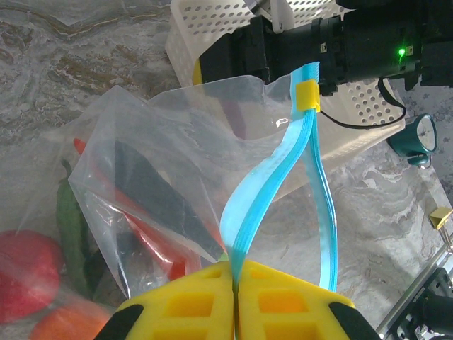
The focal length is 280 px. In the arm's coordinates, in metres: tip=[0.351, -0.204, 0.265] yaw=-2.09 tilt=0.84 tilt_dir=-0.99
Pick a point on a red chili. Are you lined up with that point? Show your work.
Red chili: at (159, 251)
Spot straight below the gripper: (137, 258)
Offset right in the image: about 0.022 m
Offset up in the image: about 0.007 m
Image right, in the arm's axes = (cos(yaw), sin(yaw)) = (cos(-2.09), sin(-2.09)) = (-0.496, -0.868)
Image up, in the arm's axes = (-sin(yaw), cos(yaw)) = (0.868, -0.496)
Move = offset right * image right + offset up * image up = 0.022 * (-0.496, -0.868) + 0.007 * (0.868, -0.496) = (-0.005, -0.023) m
Target = tip + move = (0.351, -0.204) + (-0.005, -0.023) = (0.346, -0.227) m
Distance to move = sqrt((-0.005)^2 + (-0.023)^2) = 0.024 m
Lined up (within 0.02 m)? 0.024 >= 0.02, so no
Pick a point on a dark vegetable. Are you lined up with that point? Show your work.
Dark vegetable: at (152, 184)
Spot straight below the gripper: (137, 258)
Offset right in the image: about 0.008 m
Offset up in the image: about 0.078 m
Image right, in the arm's axes = (cos(yaw), sin(yaw)) = (cos(-2.09), sin(-2.09)) = (-0.496, -0.868)
Image up, in the arm's axes = (-sin(yaw), cos(yaw)) = (0.868, -0.496)
Move = offset right * image right + offset up * image up = 0.008 * (-0.496, -0.868) + 0.078 * (0.868, -0.496) = (0.064, -0.046) m
Target = tip + move = (0.351, -0.204) + (0.064, -0.046) = (0.415, -0.250) m
Distance to move = sqrt(0.064^2 + (-0.046)^2) = 0.079 m
Lined up (within 0.02 m)? 0.079 >= 0.02, so no
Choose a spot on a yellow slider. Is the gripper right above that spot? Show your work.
Yellow slider: at (306, 95)
Spot straight below the gripper: (137, 258)
Offset right in the image: about 0.031 m
Offset up in the image: about 0.072 m
Image right, in the arm's axes = (cos(yaw), sin(yaw)) = (cos(-2.09), sin(-2.09)) = (-0.496, -0.868)
Image up, in the arm's axes = (-sin(yaw), cos(yaw)) = (0.868, -0.496)
Move = offset right * image right + offset up * image up = 0.031 * (-0.496, -0.868) + 0.072 * (0.868, -0.496) = (0.047, -0.063) m
Target = tip + move = (0.351, -0.204) + (0.047, -0.063) = (0.398, -0.267) m
Distance to move = sqrt(0.047^2 + (-0.063)^2) = 0.079 m
Lined up (within 0.02 m)? 0.079 >= 0.02, so no
